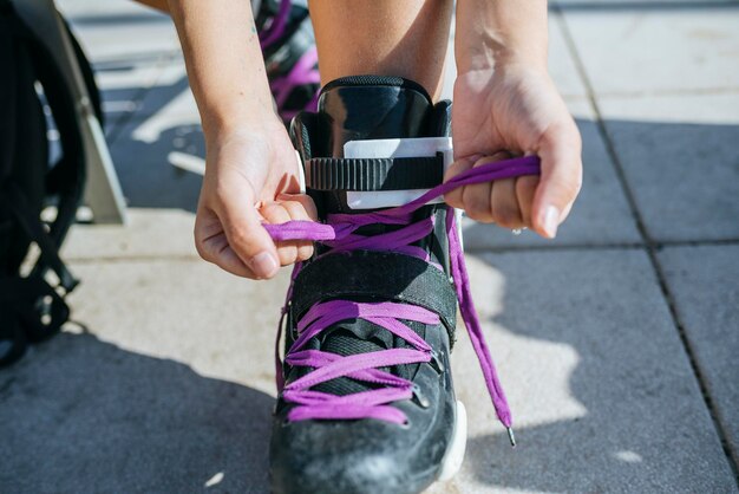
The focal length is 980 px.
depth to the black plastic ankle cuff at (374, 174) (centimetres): 59.0
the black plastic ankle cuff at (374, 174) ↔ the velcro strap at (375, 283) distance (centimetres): 6.7
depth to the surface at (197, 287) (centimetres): 80.6
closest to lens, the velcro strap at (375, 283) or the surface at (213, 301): velcro strap at (375, 283)
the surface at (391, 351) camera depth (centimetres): 57.7
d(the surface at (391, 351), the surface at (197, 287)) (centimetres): 27.8
